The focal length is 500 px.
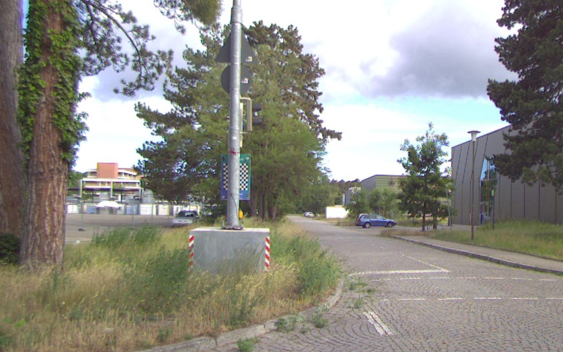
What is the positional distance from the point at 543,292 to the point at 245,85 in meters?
6.90

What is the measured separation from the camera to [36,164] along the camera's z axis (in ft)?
29.5

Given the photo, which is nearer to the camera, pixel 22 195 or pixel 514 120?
pixel 22 195

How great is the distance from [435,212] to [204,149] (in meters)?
21.0

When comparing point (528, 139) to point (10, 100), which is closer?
point (10, 100)

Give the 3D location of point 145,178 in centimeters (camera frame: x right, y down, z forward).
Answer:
(-1131, 24, 4406)

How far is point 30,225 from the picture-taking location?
9015 mm

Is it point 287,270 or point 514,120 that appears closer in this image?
point 287,270

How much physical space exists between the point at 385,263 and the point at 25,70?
9.79m

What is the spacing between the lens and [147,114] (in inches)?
1838

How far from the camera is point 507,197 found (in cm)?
4775

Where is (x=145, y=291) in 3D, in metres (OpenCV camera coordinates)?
(-1.80, 1.50, 6.93)

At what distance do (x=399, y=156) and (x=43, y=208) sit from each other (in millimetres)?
31891

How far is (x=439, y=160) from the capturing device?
3607 centimetres

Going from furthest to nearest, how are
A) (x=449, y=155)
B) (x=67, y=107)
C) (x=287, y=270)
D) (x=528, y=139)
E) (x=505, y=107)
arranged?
(x=449, y=155), (x=505, y=107), (x=528, y=139), (x=67, y=107), (x=287, y=270)

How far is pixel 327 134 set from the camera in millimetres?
51381

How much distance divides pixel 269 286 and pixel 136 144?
130 feet

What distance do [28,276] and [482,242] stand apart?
61.1 ft

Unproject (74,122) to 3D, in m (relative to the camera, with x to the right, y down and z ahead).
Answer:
(-3.60, -0.88, 9.41)

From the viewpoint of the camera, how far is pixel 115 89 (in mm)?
16474

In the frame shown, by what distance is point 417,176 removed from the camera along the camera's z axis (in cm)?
3468

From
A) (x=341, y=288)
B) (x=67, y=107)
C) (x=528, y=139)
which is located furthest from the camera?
(x=528, y=139)

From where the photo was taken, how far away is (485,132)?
5391 centimetres
